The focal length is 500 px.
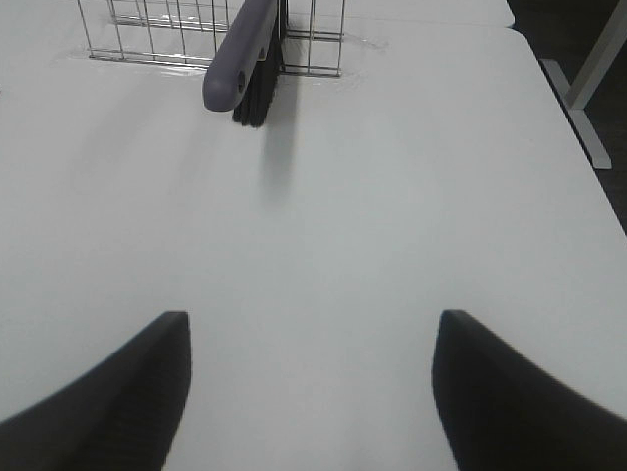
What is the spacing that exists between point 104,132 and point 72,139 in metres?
0.030

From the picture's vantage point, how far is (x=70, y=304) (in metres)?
0.384

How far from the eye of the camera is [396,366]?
367 mm

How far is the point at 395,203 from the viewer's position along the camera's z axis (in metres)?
0.467

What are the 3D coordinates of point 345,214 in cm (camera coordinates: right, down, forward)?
(3.0, -1.9, 45.5)

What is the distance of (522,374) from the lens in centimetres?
8.9

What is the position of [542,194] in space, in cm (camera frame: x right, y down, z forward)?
(22.2, -4.0, 48.5)

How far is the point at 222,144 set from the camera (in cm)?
50.5

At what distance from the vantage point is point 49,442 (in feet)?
0.219

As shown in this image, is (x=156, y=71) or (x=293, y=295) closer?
(x=293, y=295)

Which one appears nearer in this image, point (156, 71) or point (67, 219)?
point (67, 219)

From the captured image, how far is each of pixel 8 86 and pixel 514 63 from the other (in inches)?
23.36

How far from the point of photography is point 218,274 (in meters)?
0.408

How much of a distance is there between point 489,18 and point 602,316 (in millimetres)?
465

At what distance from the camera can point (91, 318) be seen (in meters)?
0.378

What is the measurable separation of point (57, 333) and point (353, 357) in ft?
0.712

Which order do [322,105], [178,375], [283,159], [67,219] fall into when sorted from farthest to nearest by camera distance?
[322,105] > [283,159] > [67,219] > [178,375]

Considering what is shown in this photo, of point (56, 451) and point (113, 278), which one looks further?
point (113, 278)

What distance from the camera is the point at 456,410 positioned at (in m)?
0.109

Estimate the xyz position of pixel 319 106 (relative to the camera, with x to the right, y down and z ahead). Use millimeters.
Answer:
(7, -145, 553)

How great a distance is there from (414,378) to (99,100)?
431mm

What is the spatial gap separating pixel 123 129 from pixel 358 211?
0.257 metres

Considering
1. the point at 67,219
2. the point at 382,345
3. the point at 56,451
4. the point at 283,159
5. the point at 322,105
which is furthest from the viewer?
the point at 322,105
